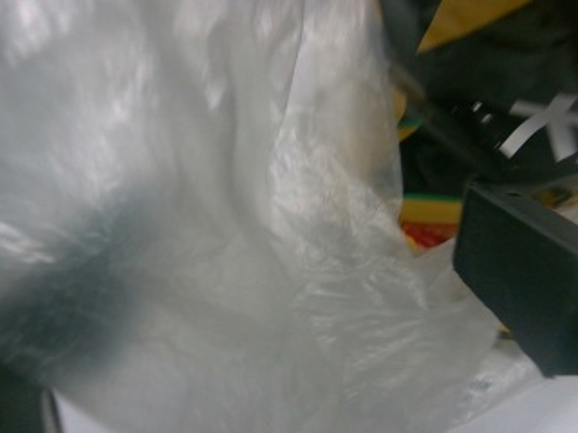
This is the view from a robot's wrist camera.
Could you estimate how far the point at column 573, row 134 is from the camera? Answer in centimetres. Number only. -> 11.4
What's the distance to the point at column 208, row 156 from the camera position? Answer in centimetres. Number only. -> 13.5
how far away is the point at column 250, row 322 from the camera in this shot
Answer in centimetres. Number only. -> 13.0
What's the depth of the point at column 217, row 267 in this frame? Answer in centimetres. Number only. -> 13.3
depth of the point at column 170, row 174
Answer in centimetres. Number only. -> 13.3
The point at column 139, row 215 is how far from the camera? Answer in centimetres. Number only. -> 13.0
